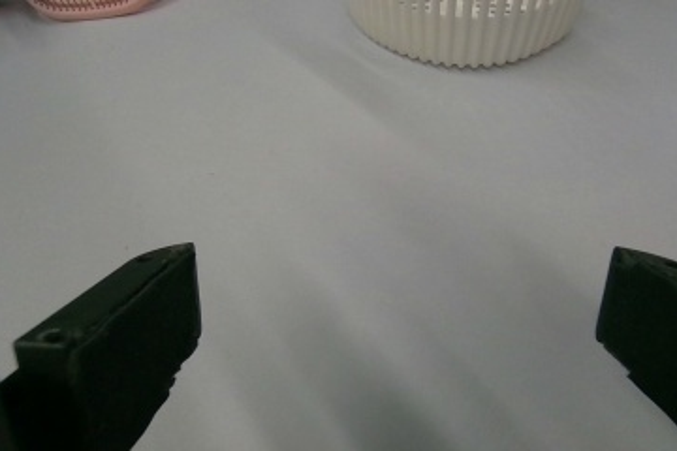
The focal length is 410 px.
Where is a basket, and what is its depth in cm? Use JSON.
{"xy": [467, 31], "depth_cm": 20.9}
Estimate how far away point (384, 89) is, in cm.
23.0
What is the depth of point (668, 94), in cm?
20.3
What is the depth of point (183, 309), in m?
0.084
